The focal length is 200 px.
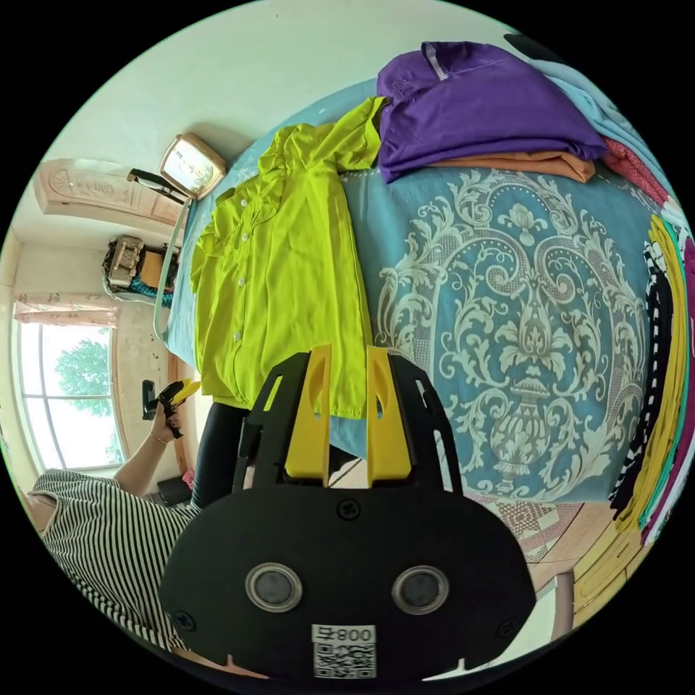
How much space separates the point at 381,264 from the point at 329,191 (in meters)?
0.195

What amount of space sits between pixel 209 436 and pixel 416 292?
629 mm

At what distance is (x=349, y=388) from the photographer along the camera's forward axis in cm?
29.2

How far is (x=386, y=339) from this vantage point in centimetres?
28.1

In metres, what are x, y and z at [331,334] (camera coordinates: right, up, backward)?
(-0.031, 0.032, -0.323)

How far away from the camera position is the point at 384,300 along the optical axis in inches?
11.29

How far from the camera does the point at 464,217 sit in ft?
0.724

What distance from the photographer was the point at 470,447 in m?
0.212

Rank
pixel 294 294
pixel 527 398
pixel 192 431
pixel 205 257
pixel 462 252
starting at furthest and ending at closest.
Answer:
pixel 192 431, pixel 205 257, pixel 294 294, pixel 462 252, pixel 527 398

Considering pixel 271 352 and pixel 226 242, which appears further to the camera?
pixel 226 242

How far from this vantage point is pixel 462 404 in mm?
223

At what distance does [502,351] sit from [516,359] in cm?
2.0

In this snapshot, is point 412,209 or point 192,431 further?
point 192,431

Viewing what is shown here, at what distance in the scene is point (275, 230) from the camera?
416mm

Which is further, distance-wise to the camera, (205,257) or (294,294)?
(205,257)

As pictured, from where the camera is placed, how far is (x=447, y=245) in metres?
0.237

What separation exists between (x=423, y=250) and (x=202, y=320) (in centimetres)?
73.5

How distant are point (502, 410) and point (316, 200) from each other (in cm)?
48.8

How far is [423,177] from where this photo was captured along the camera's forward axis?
0.244m

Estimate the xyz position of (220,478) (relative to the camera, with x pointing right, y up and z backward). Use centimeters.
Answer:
(-36.5, -34.5, -43.9)

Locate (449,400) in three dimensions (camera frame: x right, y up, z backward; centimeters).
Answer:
(12.3, -5.7, -23.1)

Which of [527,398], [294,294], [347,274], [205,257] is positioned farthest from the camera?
[205,257]

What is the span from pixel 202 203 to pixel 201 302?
89.3 centimetres
